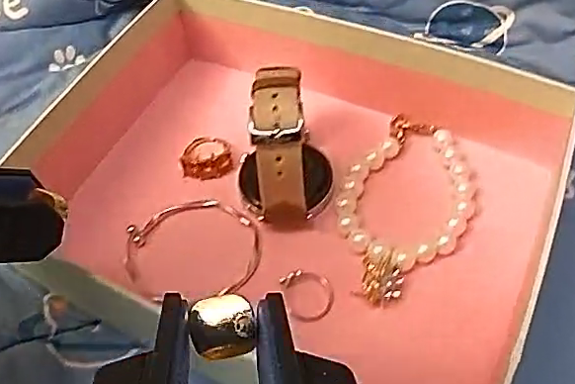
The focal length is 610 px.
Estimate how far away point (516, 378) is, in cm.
19.0
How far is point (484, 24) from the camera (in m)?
0.299
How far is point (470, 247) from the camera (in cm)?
23.0
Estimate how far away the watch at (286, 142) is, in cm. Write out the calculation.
Physical size ≈ 6.4 cm
Edges: (286, 66), (286, 228)
Size in the image = 228 - 66 = 162 px
Depth = focal length * physical size / size in the image = 610 * 6.4 / 162 = 24.1 cm
